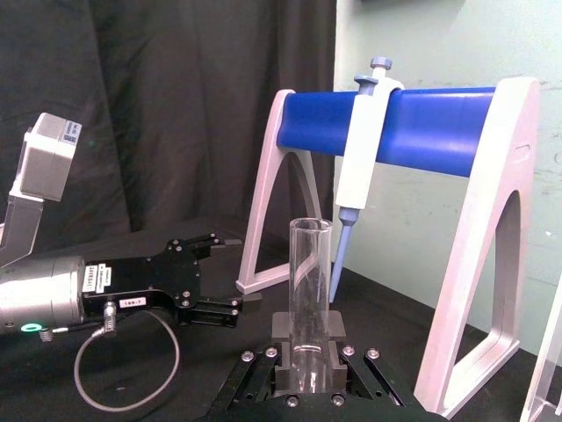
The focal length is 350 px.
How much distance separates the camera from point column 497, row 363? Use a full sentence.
Point column 497, row 363 lies at roughly 34.5 cm from the camera.
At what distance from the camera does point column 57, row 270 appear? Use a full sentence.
From the viewpoint of this photo, point column 57, row 270 is 27.7 cm away.
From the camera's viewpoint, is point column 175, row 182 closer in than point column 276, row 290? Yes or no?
no
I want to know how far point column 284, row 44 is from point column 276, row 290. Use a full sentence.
As the crow flies, point column 284, row 44 to point column 276, row 290 is 54.5 cm.
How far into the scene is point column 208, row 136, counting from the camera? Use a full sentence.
In this image, the depth of point column 208, row 136 is roughly 76.5 cm.
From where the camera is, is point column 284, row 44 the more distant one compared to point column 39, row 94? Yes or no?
yes
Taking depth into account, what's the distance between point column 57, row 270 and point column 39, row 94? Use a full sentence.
The straight-line distance between point column 57, row 270 and point column 39, row 94 is 41.8 cm.
